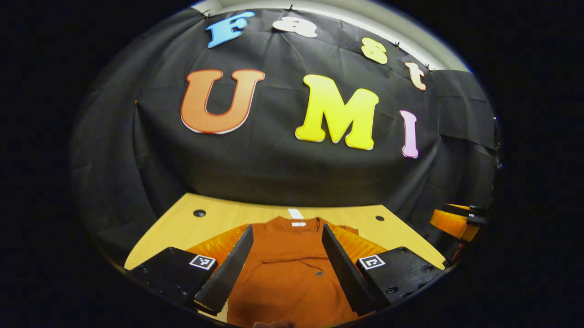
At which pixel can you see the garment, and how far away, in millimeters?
(287, 273), 279 millimeters

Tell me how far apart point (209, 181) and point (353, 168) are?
0.632 metres

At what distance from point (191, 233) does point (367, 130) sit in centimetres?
80.3

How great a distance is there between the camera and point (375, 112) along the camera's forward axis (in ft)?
1.725

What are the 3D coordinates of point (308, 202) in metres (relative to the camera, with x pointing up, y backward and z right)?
(-0.186, -0.654, 0.081)

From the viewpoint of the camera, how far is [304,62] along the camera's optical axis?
0.439 meters

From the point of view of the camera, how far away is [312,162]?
0.558 meters

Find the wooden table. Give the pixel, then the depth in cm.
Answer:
[218,214], 50.0 cm

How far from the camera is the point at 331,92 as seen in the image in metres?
0.484

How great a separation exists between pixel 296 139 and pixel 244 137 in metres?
0.193

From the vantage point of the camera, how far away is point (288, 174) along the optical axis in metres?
0.569

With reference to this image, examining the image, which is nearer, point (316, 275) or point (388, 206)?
point (316, 275)

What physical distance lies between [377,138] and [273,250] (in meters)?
0.646

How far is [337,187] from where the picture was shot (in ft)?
2.070

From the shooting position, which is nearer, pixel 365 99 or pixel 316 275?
pixel 316 275

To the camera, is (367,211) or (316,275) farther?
(367,211)

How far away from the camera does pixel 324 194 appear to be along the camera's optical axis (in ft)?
2.108

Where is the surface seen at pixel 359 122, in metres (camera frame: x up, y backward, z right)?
(0.208, -0.530, 0.283)

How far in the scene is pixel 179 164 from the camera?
1.678ft
